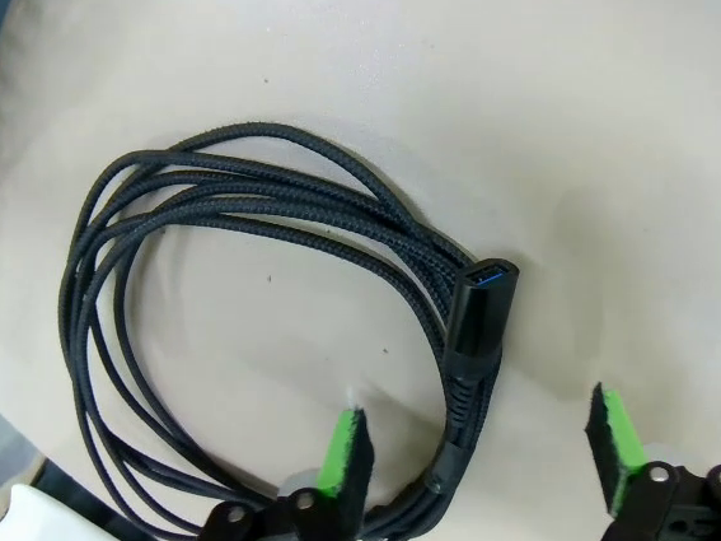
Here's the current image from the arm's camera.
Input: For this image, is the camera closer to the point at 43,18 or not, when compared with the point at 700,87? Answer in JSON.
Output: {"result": false}
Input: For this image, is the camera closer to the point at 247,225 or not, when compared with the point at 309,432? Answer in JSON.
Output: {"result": true}
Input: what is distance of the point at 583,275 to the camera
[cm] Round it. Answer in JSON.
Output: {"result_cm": 13}
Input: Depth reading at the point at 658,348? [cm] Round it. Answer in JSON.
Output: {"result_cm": 13}
